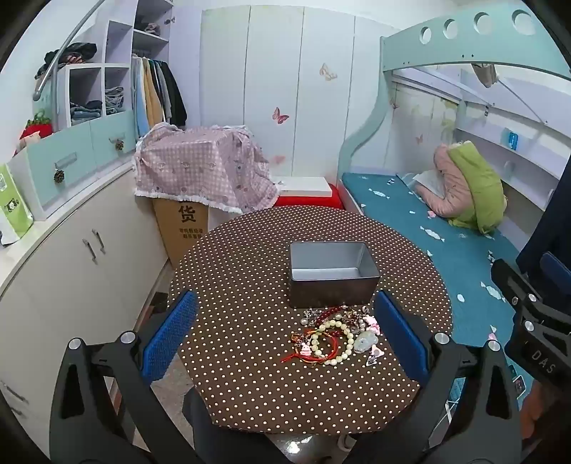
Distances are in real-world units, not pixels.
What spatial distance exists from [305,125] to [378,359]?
1625mm

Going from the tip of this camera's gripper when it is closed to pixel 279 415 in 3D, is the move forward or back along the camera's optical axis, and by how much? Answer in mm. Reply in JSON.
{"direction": "forward", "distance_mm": 67}

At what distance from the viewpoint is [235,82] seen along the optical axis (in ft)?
4.350

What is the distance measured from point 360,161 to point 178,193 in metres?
1.402

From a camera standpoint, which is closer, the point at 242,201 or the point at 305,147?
the point at 242,201

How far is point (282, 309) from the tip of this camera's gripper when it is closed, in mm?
235

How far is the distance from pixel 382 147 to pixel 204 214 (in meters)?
1.477

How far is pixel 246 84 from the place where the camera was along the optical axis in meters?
1.340

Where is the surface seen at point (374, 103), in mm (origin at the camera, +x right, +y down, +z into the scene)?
(701, -1004, 1423)

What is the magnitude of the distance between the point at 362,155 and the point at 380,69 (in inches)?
30.25

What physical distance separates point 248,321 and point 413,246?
0.433 metres

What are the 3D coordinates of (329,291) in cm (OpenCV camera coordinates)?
(6.8, 9.3, 32.4)

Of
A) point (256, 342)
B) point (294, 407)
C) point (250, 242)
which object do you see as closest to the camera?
point (294, 407)

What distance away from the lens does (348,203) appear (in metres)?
1.506

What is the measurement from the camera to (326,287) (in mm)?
320

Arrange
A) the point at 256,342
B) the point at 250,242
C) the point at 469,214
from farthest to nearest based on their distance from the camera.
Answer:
the point at 469,214 → the point at 250,242 → the point at 256,342

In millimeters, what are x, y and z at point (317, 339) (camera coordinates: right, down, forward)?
(47, 162, 296)

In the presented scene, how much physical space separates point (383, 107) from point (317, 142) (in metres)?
0.633

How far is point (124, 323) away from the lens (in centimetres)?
79.5

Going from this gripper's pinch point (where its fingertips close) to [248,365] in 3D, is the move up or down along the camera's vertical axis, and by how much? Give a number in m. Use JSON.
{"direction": "down", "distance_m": 0.150}

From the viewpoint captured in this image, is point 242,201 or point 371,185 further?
point 371,185

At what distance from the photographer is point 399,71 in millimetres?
1215

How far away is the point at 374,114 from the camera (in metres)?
1.458

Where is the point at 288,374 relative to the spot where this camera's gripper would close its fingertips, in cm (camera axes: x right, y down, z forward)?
(0.4, 15.8, 11.9)

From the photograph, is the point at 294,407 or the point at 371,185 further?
the point at 371,185

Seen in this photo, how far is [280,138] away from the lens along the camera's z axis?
5.245ft

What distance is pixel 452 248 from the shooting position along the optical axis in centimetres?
93.7
